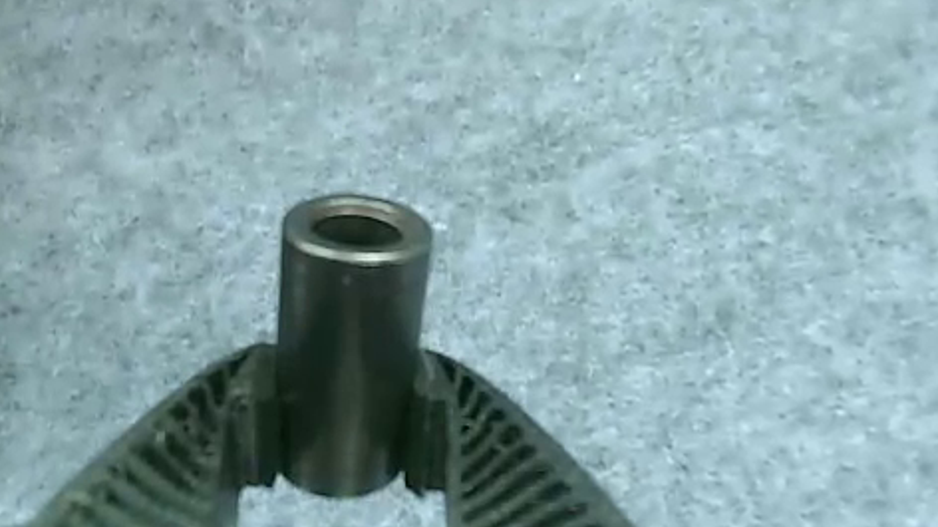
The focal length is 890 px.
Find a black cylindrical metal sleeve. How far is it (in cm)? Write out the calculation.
Pixel: (354, 251)
Edges: (342, 496), (359, 198)
Span in the image = √((359 − 342)² + (496 − 198)²) = 298 px
Actual span ≈ 3.8 cm
Depth = focal length × actual span / span in the image = 890 × 3.8 / 298 = 11.3 cm
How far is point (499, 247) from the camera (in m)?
0.189
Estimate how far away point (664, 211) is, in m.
0.187
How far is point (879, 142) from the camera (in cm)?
18.5
